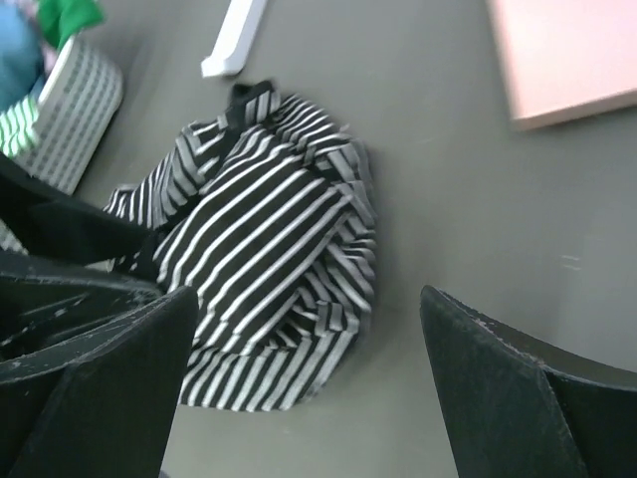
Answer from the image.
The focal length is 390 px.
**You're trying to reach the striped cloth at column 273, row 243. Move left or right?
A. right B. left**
B.

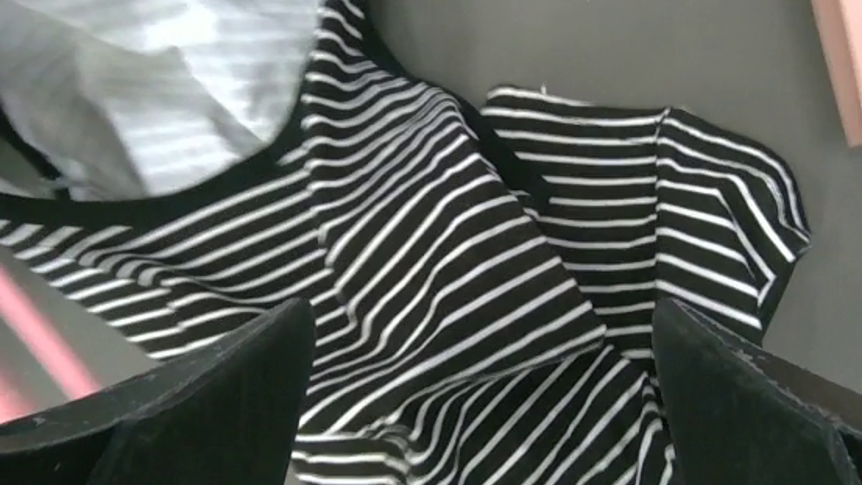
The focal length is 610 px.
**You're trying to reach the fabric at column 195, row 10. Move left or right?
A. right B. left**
B.

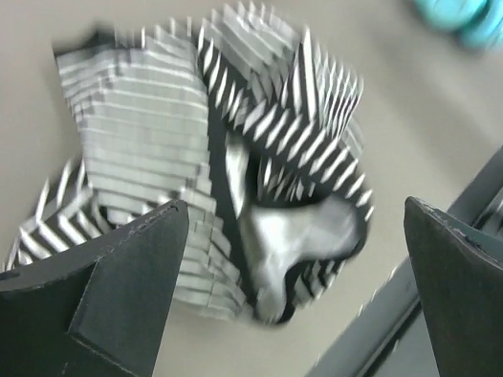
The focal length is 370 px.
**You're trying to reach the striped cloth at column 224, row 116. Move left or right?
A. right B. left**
B.

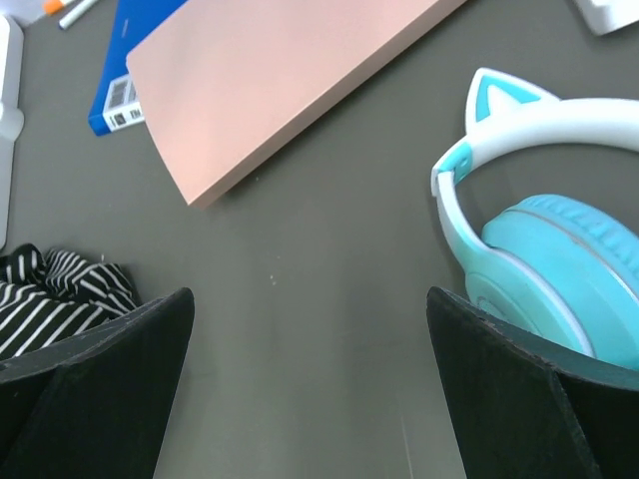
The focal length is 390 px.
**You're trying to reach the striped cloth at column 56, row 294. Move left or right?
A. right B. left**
B.

